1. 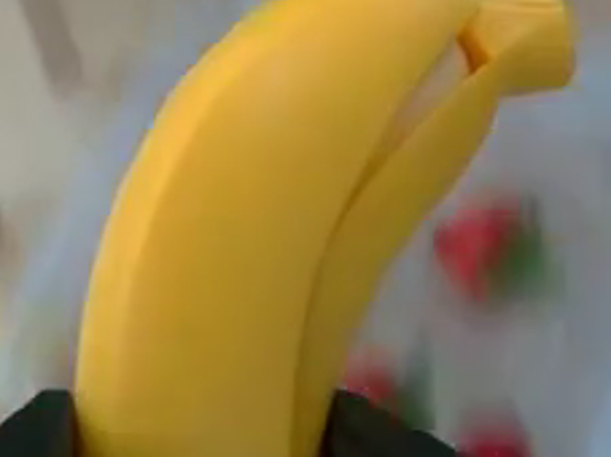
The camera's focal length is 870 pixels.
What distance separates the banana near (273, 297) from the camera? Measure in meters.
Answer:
0.088 m
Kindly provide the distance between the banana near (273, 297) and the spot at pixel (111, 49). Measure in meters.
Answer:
0.330 m
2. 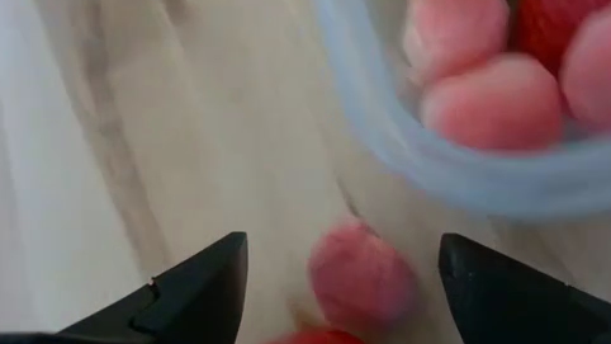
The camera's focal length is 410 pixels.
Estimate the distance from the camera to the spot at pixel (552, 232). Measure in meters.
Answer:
0.113 m
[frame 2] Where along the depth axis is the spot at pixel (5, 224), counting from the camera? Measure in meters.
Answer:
0.165 m
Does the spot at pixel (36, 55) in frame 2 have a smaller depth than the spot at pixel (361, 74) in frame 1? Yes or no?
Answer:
no
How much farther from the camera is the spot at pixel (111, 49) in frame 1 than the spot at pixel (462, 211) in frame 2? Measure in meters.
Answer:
0.274 m
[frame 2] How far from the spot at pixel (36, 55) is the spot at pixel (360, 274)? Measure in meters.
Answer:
0.180 m
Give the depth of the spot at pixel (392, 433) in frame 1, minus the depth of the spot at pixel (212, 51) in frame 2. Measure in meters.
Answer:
-0.068 m
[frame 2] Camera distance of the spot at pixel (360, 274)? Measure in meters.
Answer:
0.109 m
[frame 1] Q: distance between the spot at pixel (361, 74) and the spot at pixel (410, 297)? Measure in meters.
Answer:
0.229 m
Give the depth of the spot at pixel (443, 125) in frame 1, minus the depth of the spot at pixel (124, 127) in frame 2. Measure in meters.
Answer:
-0.066 m
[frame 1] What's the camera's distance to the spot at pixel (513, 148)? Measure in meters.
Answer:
0.342 m
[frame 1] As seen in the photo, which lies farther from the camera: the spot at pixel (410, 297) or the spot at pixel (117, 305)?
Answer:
the spot at pixel (410, 297)
